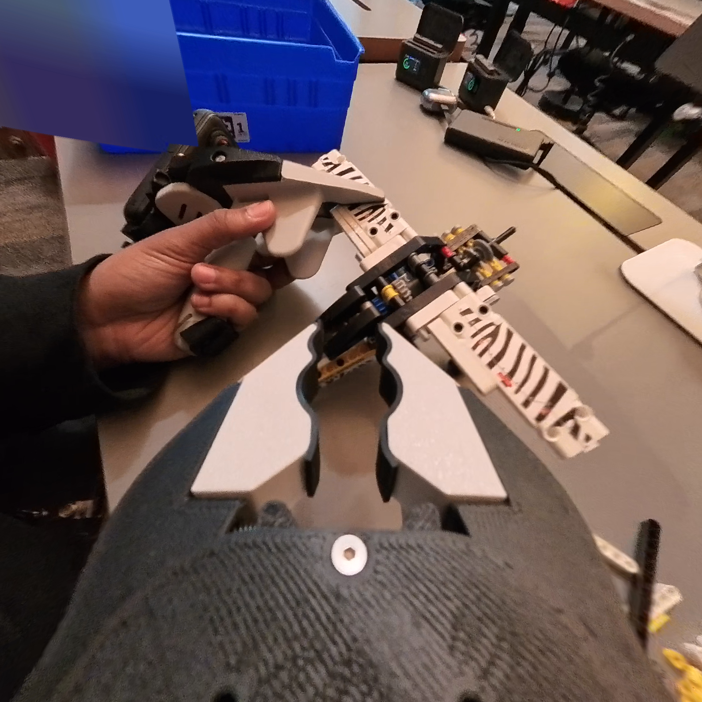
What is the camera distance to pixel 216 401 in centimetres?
8.6

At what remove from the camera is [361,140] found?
0.412m

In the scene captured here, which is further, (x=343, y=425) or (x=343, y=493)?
(x=343, y=425)

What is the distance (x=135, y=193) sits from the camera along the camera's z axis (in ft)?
0.719

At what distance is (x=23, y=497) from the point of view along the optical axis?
0.712 ft

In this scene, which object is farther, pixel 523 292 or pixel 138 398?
pixel 523 292

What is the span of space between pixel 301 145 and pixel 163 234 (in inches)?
11.18

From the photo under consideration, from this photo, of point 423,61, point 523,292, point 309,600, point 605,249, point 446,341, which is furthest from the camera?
point 423,61

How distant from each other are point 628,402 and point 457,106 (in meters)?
0.550

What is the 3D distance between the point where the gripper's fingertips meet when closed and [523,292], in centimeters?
24.2

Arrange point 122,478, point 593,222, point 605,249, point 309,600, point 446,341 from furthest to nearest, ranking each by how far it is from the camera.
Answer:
point 593,222
point 605,249
point 122,478
point 446,341
point 309,600

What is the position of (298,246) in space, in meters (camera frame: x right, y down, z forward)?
(-0.032, -0.063, 0.178)

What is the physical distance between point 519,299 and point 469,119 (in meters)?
0.317

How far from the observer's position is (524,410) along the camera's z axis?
0.450ft

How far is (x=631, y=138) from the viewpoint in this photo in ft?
7.900

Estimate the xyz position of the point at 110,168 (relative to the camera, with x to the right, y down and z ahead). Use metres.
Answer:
(-0.252, -0.191, 0.309)

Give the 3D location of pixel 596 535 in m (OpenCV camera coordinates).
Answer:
(0.165, 0.124, 0.198)

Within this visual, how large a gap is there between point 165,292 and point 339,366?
0.109m

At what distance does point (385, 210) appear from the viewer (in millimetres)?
188

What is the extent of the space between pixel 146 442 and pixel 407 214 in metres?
0.335

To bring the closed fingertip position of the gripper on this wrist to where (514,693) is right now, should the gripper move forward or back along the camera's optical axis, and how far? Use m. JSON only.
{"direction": "back", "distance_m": 0.116}

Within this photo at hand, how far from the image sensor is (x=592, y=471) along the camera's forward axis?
0.723 ft

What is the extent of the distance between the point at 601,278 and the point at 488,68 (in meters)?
0.399

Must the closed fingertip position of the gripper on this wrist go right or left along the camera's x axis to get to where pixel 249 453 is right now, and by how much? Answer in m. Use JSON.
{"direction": "left", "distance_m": 0.025}

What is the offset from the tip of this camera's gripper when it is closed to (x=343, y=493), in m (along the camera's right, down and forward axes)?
(-0.005, 0.106, 0.037)

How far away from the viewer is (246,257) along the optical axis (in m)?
0.198
